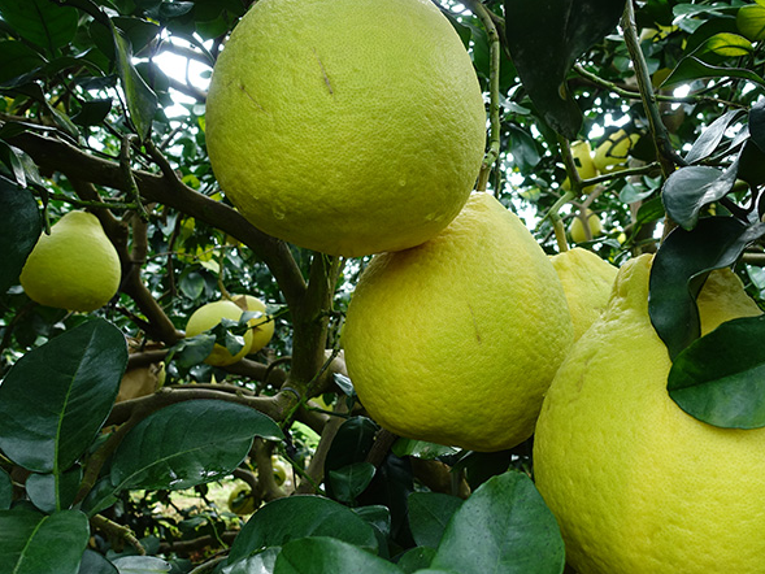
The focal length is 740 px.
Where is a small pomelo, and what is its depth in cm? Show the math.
Location: (73, 265)
Endpoints: (43, 304), (101, 226)
Apparent span = √((101 − 43)² + (304 − 226)²) = 97 px
Real span ≈ 13.3 cm
Distance = focal length × real span ÷ apparent span = 740 × 13.3 ÷ 97 = 101.5 cm
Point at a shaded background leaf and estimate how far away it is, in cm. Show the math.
Location: (691, 274)
Endpoints: (657, 334), (726, 217)
Apparent span = √((726 − 657)² + (334 − 217)²) = 136 px
Real span ≈ 7.3 cm
Distance = focal length × real span ÷ apparent span = 740 × 7.3 ÷ 136 = 39.7 cm
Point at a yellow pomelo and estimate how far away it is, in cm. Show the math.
Location: (460, 331)
Endpoints: (408, 435), (514, 214)
Apparent span = √((514 − 408)² + (435 − 214)²) = 245 px
Real span ≈ 16.2 cm
Distance = focal length × real span ÷ apparent span = 740 × 16.2 ÷ 245 = 48.9 cm
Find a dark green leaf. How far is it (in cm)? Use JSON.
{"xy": [756, 370], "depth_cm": 37.7}
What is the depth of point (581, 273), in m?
0.613
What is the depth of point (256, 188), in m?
0.421
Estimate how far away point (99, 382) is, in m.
0.426
